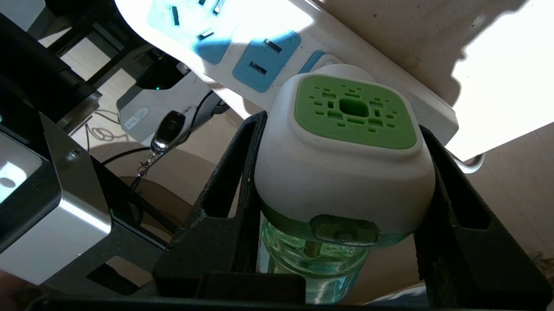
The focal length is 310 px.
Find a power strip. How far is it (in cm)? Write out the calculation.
Pixel: (219, 14)
Edges: (249, 100), (315, 4)
Size in pixels = sqrt((315 - 249)**2 + (100 - 4)**2) = 116 px
Physical size ~ 5.7 cm
Distance from the camera = focal length * physical size / size in pixels = 310 * 5.7 / 116 = 15.2 cm
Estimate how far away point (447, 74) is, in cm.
16.6
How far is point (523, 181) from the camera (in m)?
1.134
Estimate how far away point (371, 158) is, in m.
0.083
